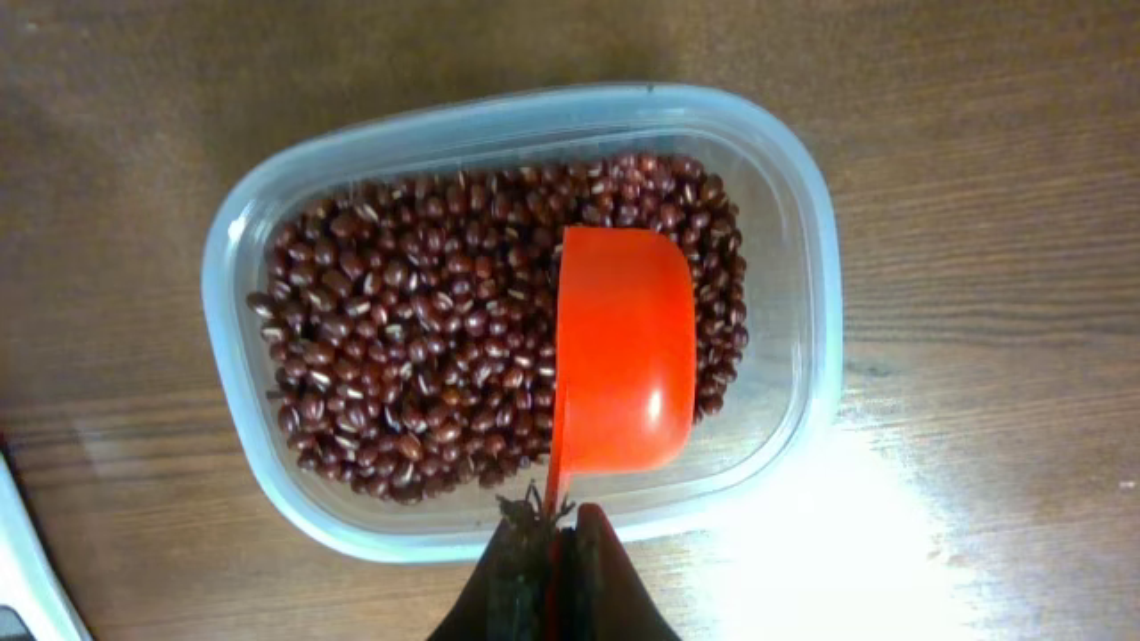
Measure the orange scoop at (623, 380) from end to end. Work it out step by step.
Physical size ≈ 5.6 cm
Opposite edges: (618, 470), (634, 230)
Apparent size = √((634 − 618)² + (470 − 230)²) = 241 px
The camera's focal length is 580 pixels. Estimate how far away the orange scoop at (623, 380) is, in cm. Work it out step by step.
Depth = focal length × physical size ÷ apparent size = 580 × 5.6 ÷ 241 = 13.5 cm
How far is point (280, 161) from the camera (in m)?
0.138
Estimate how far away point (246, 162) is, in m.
0.210
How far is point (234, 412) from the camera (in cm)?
15.0
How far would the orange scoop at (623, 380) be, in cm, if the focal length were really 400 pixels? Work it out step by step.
Depth = focal length × physical size ÷ apparent size = 400 × 5.6 ÷ 241 = 9.3 cm
